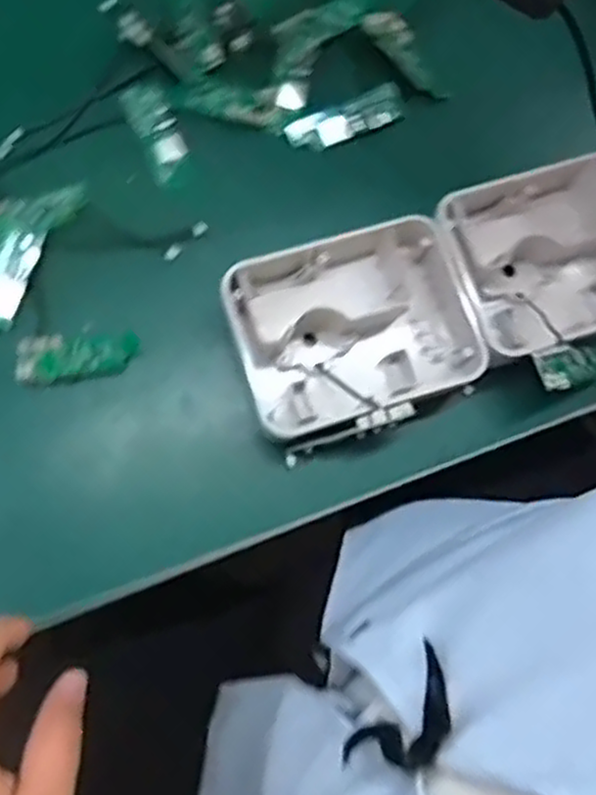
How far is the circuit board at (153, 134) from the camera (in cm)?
47.4
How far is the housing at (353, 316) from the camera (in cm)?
42.9
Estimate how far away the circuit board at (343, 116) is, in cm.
48.1
